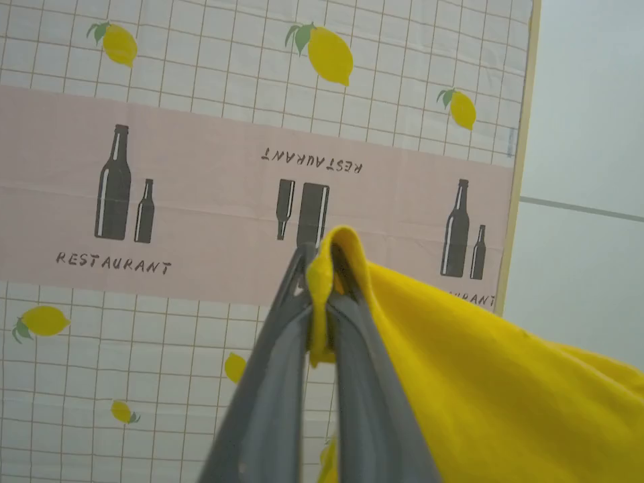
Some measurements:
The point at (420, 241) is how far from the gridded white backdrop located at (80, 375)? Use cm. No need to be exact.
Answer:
62 centimeters
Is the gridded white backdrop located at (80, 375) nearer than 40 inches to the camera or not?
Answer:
Yes
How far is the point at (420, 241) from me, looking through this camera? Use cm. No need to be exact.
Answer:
61 centimeters
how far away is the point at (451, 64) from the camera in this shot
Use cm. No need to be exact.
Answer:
59 centimeters
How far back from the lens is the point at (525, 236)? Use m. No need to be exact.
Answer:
0.82 meters
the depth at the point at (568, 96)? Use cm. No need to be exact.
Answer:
77 centimeters
